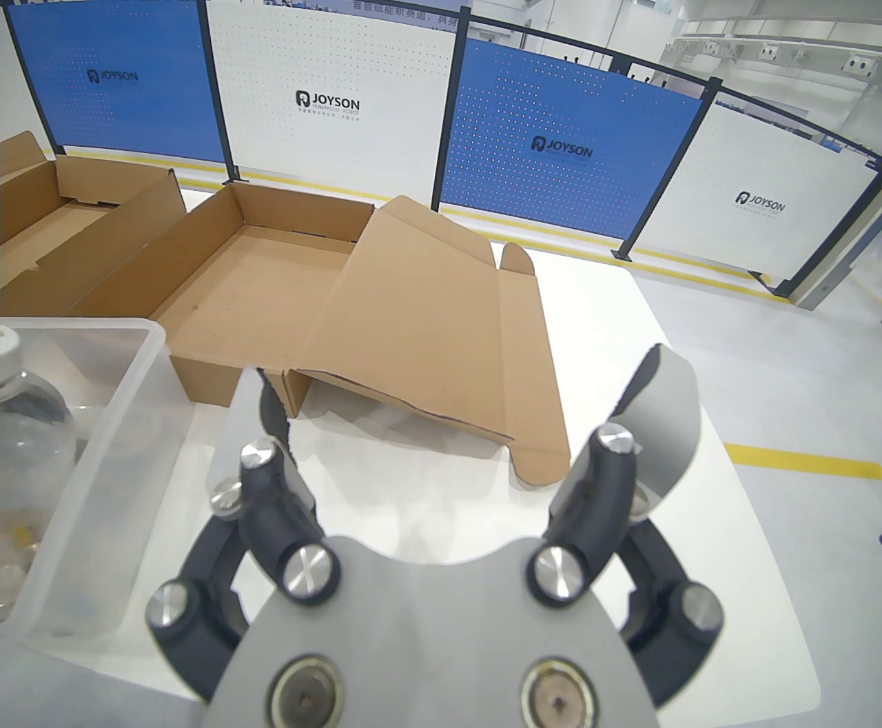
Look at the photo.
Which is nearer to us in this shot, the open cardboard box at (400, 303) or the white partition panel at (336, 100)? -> the open cardboard box
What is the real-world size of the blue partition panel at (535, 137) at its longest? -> 138.3 cm
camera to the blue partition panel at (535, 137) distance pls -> 201.8 cm
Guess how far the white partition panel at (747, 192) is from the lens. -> 206.2 cm
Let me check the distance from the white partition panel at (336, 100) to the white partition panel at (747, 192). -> 273.7 cm
